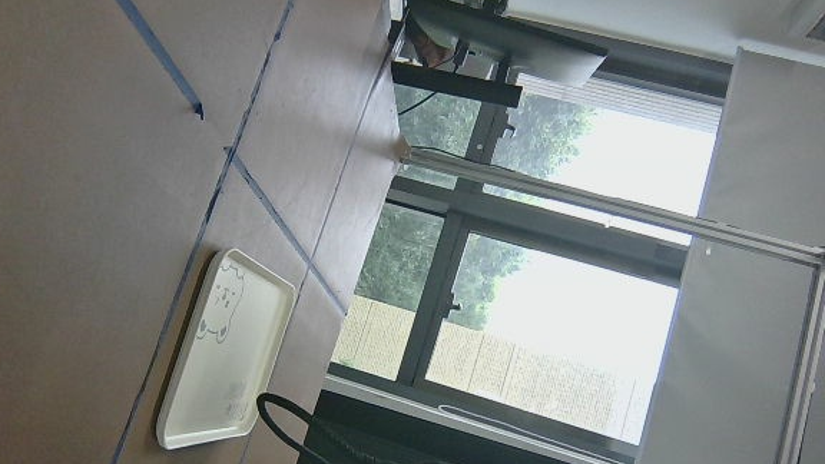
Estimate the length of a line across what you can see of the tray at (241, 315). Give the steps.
True size ≈ 22.7 cm
Edge pixels: (198, 443), (257, 264)
Apparent size = sqrt((257 - 198)^2 + (443 - 264)^2) = 188 px
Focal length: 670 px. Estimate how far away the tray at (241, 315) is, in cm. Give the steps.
Distance from the camera = focal length * true size / apparent size = 670 * 22.7 / 188 = 80.9 cm
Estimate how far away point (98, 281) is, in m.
0.508
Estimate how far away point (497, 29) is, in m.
1.019
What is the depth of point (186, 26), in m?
0.524
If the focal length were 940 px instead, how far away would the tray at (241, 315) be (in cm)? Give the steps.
Distance from the camera = focal length * true size / apparent size = 940 * 22.7 / 188 = 113.5 cm
